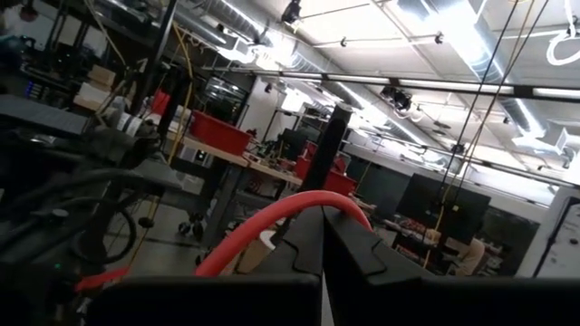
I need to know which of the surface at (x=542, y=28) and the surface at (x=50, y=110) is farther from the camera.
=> The surface at (x=542, y=28).
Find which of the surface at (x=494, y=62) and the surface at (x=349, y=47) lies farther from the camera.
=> The surface at (x=349, y=47).
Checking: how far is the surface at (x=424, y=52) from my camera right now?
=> 3.71 meters.
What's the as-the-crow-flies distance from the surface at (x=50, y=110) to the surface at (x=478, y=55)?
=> 3.24 meters.
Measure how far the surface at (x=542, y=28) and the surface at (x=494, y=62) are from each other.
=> 0.43 meters.
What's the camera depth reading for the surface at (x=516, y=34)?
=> 2.78 meters.
